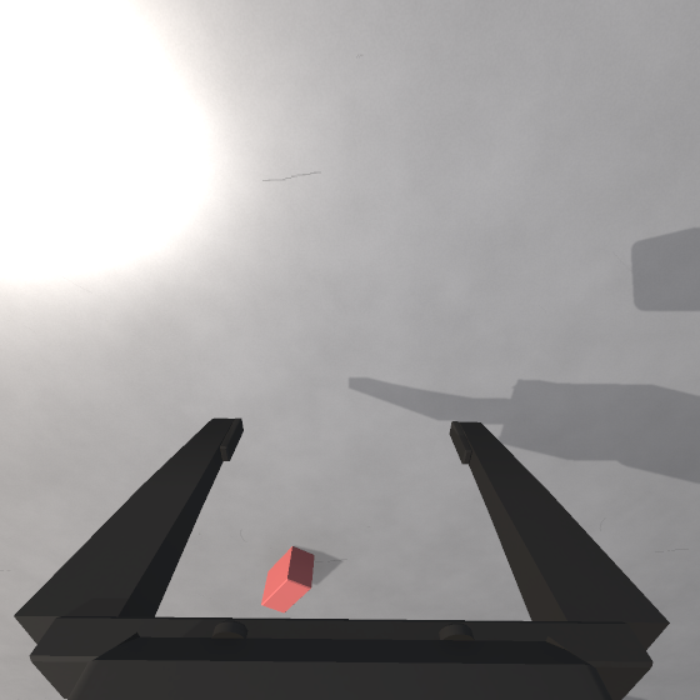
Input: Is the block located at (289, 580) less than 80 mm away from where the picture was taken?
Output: No
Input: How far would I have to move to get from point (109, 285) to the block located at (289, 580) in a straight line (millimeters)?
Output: About 197 mm
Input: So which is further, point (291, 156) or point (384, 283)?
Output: Point (384, 283)
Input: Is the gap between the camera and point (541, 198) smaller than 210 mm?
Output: Yes
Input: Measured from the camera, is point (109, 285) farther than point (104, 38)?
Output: Yes
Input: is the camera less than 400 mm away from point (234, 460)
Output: Yes
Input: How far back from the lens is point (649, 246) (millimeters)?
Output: About 136 mm
